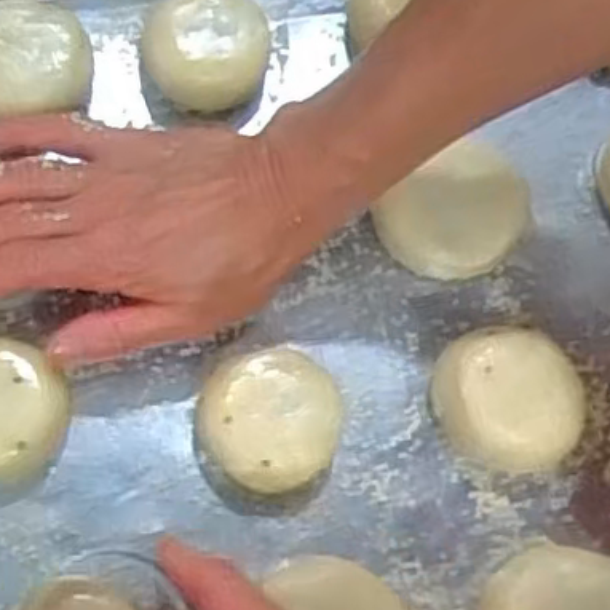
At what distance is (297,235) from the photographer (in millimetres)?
372

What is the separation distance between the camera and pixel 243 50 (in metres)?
0.420

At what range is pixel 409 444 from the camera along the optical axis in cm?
41.4

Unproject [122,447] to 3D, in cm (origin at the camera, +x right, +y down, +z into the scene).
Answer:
(-7.3, 5.7, 38.9)

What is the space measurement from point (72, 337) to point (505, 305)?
186 mm

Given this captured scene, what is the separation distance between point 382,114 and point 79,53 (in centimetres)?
14.3

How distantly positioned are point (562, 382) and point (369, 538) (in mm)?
96

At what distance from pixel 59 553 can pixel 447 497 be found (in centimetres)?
15.4

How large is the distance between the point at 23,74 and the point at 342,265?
158mm

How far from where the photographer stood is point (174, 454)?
0.394 metres

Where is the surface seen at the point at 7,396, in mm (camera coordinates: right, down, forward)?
(-111, 35, 360)

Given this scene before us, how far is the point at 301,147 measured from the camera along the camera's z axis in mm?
368

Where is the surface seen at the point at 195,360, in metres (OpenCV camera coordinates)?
(-0.046, 0.023, 0.406)

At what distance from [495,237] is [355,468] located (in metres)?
0.110

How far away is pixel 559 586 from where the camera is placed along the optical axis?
0.391 meters

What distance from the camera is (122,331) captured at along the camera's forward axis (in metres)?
0.365

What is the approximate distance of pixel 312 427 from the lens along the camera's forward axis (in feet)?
1.235

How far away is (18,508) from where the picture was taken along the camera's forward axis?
0.374 meters
